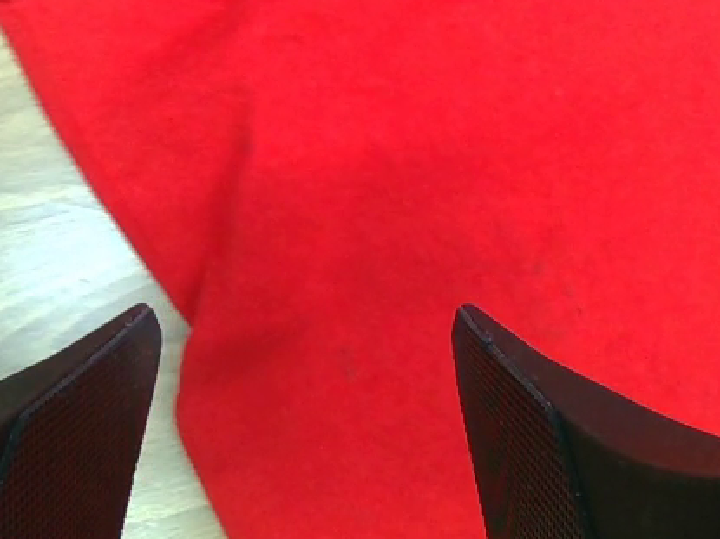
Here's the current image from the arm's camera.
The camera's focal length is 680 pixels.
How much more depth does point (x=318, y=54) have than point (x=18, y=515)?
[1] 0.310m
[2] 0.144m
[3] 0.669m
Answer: 2
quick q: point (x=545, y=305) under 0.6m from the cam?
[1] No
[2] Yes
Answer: 2
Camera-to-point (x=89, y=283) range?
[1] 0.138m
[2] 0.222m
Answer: 2
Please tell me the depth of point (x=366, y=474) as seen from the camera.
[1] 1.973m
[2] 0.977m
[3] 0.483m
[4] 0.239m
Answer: 4
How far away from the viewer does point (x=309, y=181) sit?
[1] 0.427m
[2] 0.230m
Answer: 2
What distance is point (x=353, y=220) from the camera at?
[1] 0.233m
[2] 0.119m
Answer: 1
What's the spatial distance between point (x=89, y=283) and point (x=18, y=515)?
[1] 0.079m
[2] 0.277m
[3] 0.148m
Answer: 3
